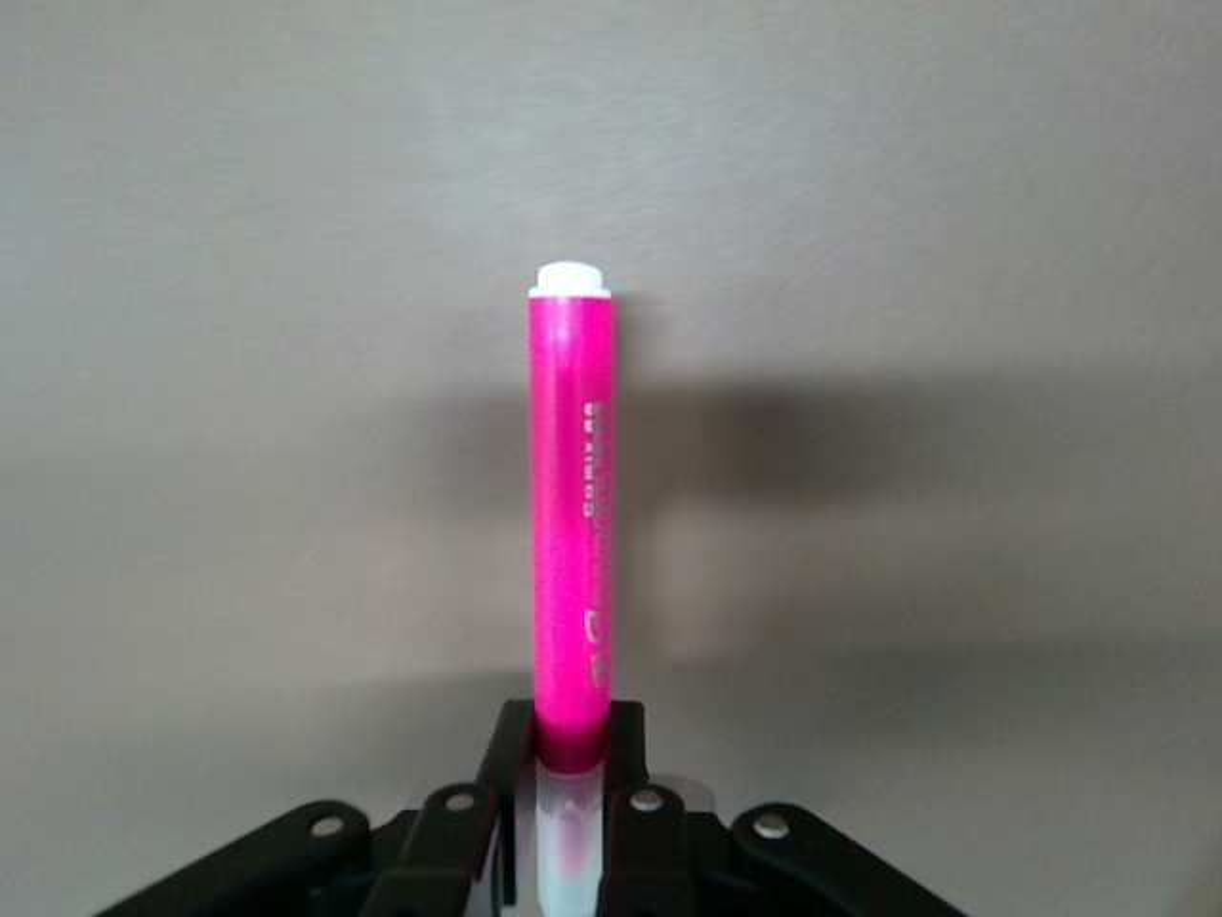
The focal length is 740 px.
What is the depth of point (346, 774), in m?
0.205
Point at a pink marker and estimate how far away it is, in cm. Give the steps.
Position in the image: (569, 304)
Endpoints: (571, 262), (571, 772)
Size in the image = 772 − 262 = 510 px
Physical size ≈ 9.7 cm
Distance = focal length × physical size ÷ size in the image = 740 × 9.7 ÷ 510 = 14.1 cm
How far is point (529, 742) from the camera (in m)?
0.145
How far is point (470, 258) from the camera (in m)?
0.167
